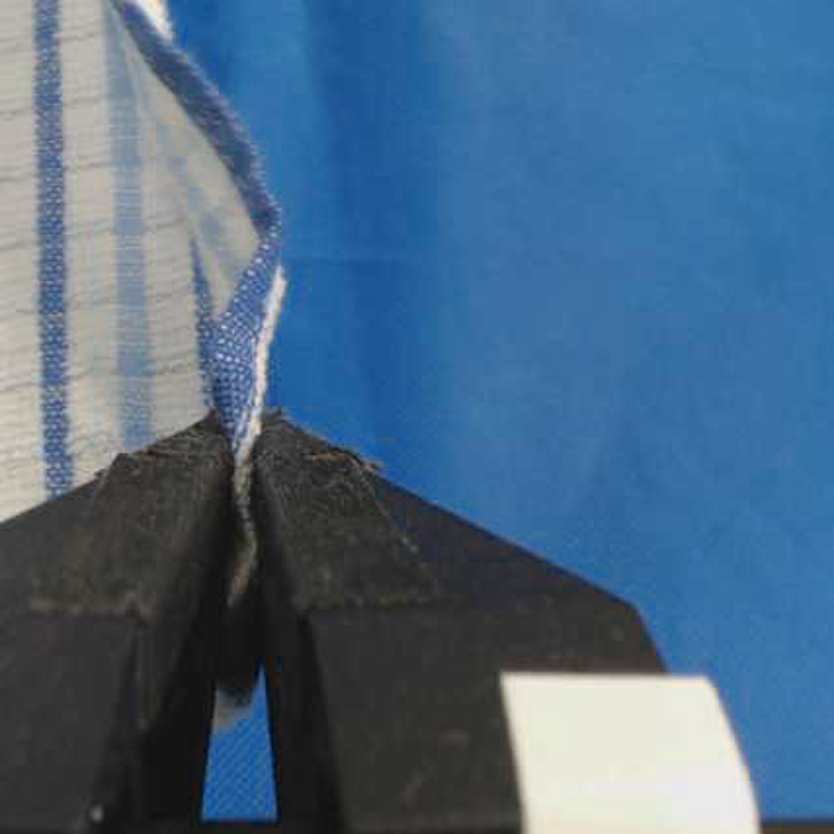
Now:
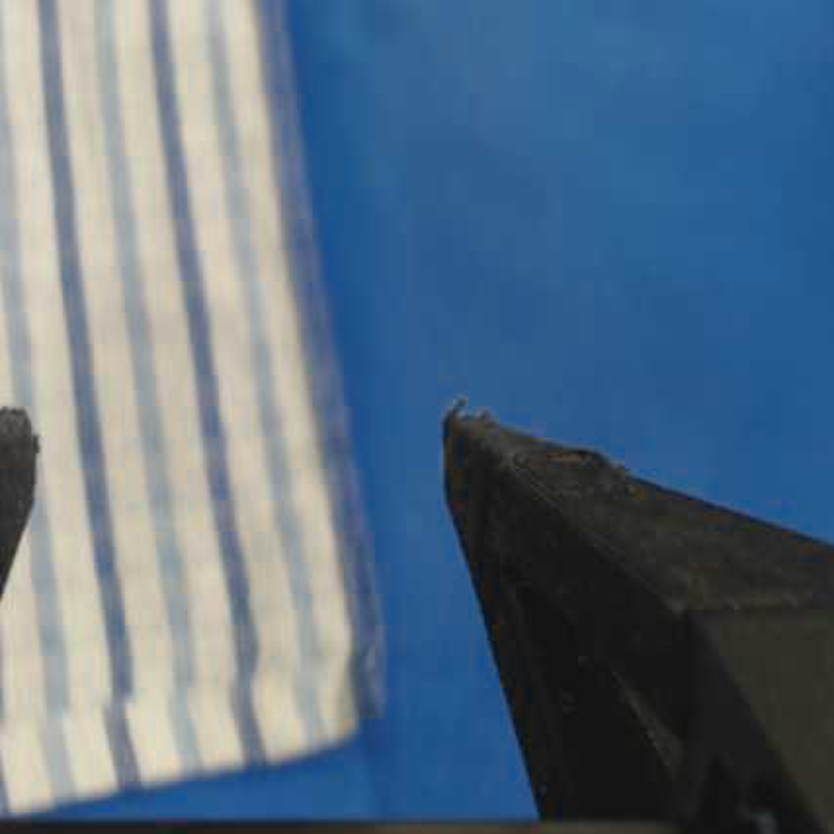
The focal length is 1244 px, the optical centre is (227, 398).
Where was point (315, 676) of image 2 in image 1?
hidden
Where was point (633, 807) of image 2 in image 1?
on the gripper
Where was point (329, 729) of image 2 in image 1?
hidden
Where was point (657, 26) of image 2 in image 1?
out of view
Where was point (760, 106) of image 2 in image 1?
out of view
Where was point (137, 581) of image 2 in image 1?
hidden
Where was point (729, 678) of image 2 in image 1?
on the gripper
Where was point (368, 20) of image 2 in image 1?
out of view
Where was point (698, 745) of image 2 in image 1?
on the gripper
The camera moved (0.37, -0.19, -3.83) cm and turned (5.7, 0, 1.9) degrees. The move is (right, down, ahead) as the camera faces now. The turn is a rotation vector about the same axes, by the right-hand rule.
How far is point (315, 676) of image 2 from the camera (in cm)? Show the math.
In image 1: hidden, so can't triangulate
Depth ≈ 25.5 cm
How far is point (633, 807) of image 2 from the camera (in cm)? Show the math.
In image 1: it moves with the camera, so can't triangulate
Depth ≈ 12.0 cm
